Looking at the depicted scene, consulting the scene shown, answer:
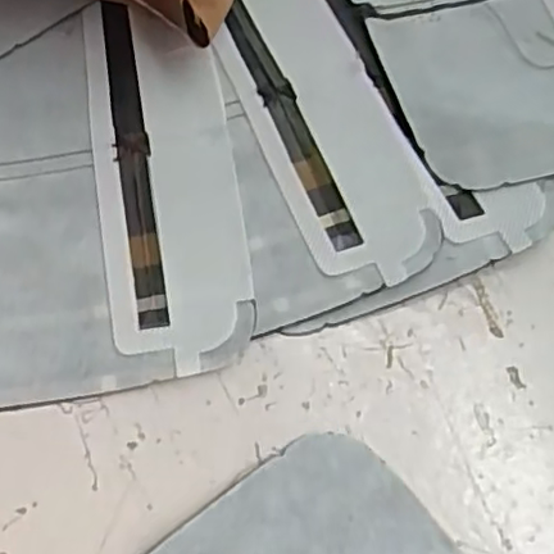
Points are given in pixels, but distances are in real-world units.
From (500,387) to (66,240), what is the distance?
16.4 cm

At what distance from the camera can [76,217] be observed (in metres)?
0.290

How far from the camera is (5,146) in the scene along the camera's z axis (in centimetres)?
29.9

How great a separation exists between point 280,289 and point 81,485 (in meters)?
0.094

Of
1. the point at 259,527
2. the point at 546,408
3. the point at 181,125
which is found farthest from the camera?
the point at 181,125

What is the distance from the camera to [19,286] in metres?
0.277

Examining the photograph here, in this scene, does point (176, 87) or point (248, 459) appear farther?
point (176, 87)

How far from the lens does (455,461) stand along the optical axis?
10.37 inches

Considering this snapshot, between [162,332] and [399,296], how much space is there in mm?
86

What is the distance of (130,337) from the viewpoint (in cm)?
27.0

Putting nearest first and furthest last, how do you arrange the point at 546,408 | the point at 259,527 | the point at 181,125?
the point at 259,527 < the point at 546,408 < the point at 181,125

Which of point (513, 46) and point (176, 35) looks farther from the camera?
point (513, 46)

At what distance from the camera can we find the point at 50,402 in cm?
26.0

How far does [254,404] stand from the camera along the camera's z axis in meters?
0.266

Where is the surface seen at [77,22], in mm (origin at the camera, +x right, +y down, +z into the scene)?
(-85, -109, 322)

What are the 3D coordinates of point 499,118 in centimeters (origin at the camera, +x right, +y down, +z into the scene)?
(8.9, -6.4, 31.5)

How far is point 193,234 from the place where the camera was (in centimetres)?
28.6

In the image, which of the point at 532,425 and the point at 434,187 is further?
the point at 434,187

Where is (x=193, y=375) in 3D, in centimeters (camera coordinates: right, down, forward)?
(-2.9, 3.3, 26.6)

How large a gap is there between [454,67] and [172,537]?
21.7 centimetres

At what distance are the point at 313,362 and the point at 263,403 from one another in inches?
0.89

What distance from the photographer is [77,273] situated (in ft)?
0.918
